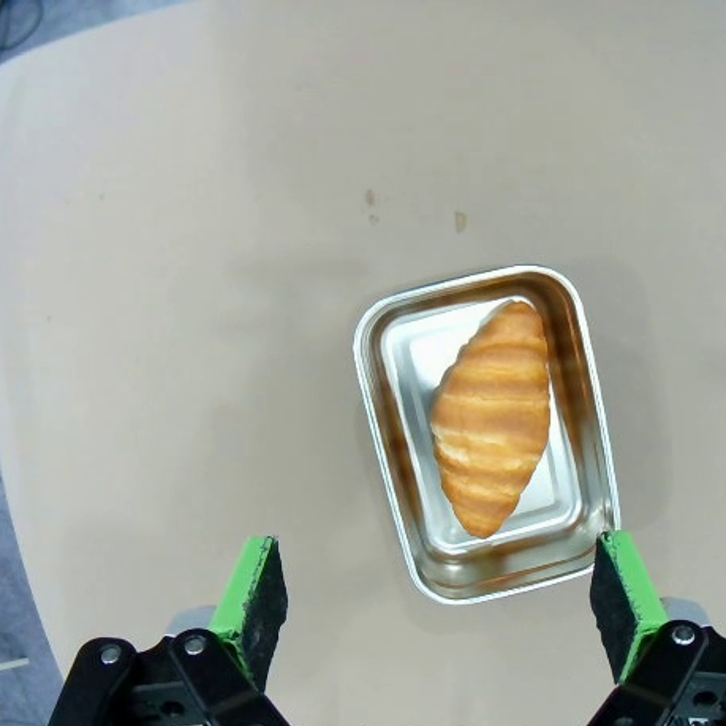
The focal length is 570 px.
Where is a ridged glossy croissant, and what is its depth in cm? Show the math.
Pixel: (491, 407)
Edges: (491, 318), (491, 533)
Size in pixels = 533 - 318 = 215 px
Actual size ≈ 13.1 cm
Depth = focal length · actual size / size in pixels = 570 · 13.1 / 215 = 34.7 cm
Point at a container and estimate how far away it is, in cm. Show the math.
Pixel: (413, 332)
Edges: (455, 278), (527, 589)
Size in pixels = √((527 - 455)² + (589 - 278)²) = 319 px
Actual size ≈ 20.4 cm
Depth = focal length · actual size / size in pixels = 570 · 20.4 / 319 = 36.5 cm
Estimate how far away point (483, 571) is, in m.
0.370
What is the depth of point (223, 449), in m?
0.366
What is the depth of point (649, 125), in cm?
33.6
